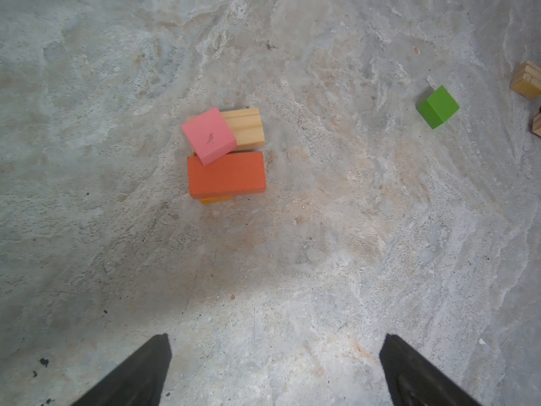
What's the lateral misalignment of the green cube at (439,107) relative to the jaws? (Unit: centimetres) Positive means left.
-18
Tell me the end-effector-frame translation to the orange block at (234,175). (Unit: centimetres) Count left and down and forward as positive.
[3, -3, 12]
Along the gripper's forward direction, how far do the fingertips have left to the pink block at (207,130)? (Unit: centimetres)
12
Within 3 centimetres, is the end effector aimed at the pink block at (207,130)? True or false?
false
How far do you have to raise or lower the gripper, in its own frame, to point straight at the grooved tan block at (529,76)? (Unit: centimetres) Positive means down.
-10
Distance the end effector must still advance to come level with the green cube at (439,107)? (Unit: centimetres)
20
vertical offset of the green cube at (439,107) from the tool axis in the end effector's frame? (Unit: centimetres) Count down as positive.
-8
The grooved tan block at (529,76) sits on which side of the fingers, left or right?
right
